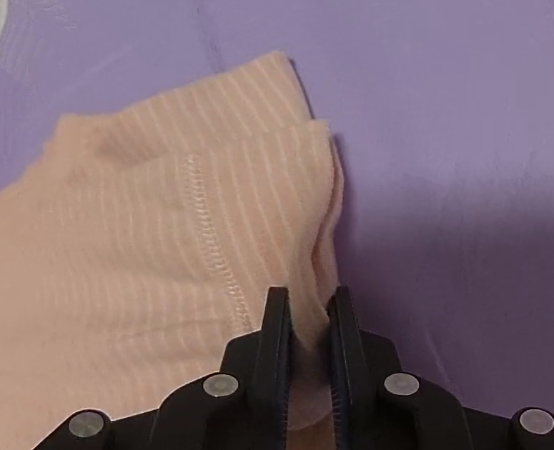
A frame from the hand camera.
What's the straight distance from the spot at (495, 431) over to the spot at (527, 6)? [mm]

About 144 millimetres.

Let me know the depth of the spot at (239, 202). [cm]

The depth is 13.1 centimetres.

